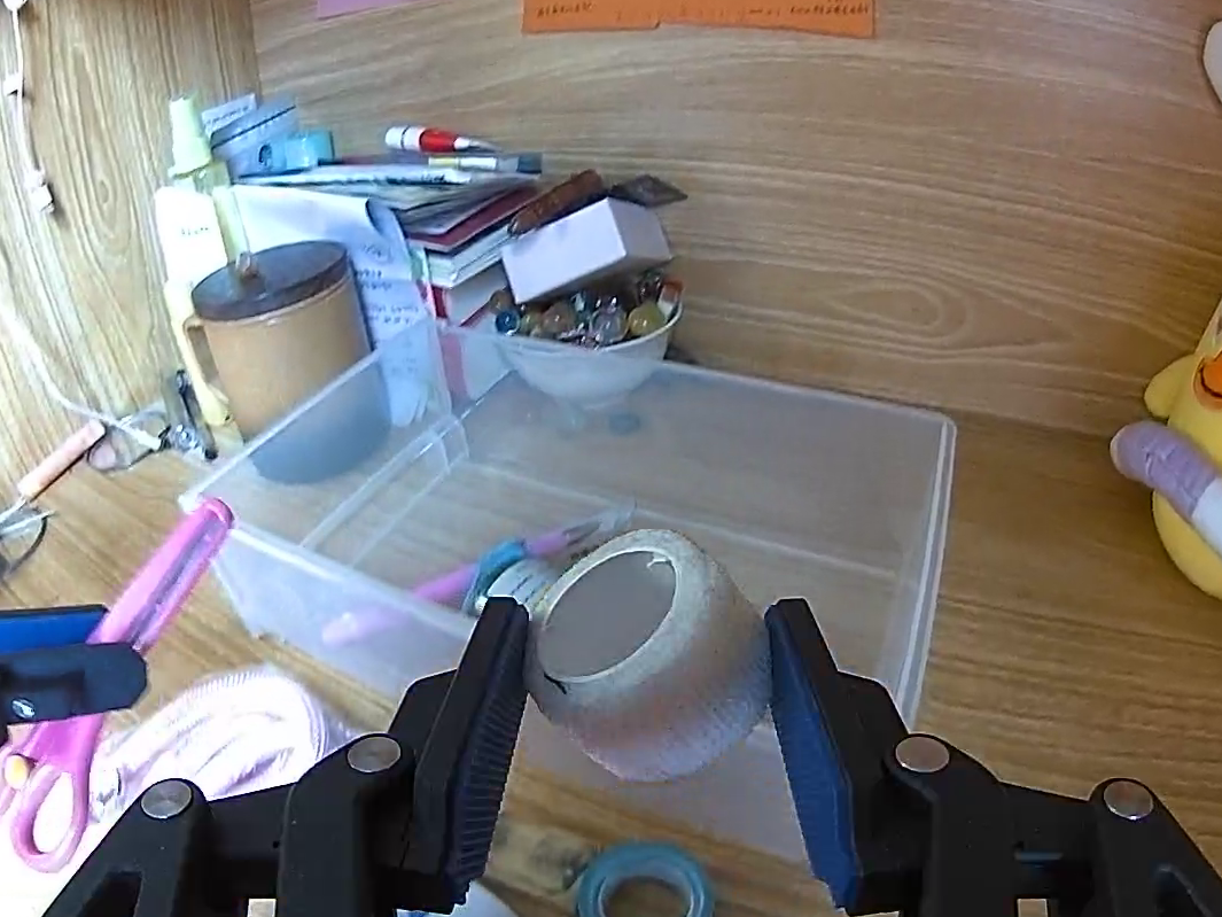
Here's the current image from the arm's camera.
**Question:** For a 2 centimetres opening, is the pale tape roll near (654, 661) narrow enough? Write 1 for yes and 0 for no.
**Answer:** 0

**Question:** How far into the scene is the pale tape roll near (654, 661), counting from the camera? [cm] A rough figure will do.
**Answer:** 10 centimetres.

